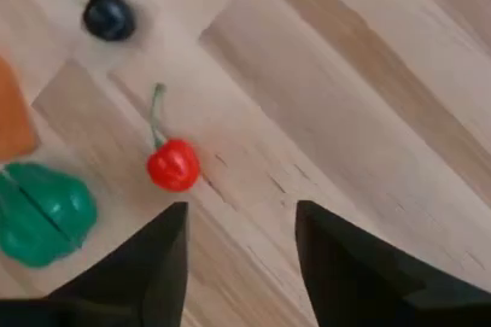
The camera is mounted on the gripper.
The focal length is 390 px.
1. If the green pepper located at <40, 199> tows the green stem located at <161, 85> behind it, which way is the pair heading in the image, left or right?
Left
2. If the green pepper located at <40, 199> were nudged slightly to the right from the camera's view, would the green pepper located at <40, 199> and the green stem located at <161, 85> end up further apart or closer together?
Closer together
